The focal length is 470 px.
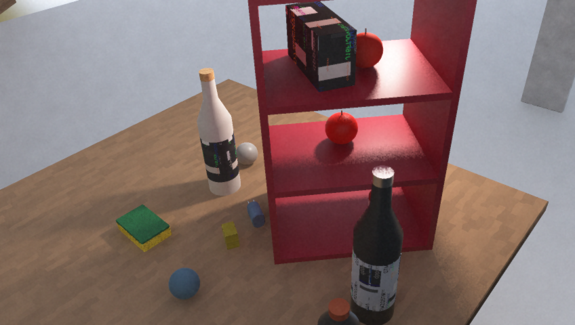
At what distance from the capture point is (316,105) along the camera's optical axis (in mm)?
727

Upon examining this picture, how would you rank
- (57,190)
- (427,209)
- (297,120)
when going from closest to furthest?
1. (427,209)
2. (57,190)
3. (297,120)

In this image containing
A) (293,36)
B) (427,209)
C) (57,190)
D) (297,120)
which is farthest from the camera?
(297,120)

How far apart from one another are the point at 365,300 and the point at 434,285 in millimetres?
172

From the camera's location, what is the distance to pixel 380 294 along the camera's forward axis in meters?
0.76

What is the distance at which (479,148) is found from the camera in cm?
235.6

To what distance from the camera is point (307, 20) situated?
0.76 meters

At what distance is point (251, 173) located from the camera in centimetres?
117.4

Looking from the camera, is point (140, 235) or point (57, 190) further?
point (57, 190)

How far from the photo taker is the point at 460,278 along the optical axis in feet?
2.87

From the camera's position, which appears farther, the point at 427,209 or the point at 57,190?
the point at 57,190

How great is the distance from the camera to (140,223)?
3.292ft

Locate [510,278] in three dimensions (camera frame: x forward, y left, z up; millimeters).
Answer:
(1693, -801, -418)

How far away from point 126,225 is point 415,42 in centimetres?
69.5

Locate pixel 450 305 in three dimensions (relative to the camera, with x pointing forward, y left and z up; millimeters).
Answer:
(829, -287, -251)

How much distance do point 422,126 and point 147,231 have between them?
59.4 cm

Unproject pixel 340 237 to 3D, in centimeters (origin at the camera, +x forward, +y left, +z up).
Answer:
(96.0, -10.9, -15.3)

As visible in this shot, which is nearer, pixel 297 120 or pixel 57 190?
pixel 57 190

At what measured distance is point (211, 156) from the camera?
1.05 meters

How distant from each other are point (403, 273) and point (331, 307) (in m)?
0.28

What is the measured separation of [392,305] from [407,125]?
14.79 inches

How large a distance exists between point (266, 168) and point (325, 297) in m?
0.27

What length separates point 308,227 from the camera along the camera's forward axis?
98.9cm
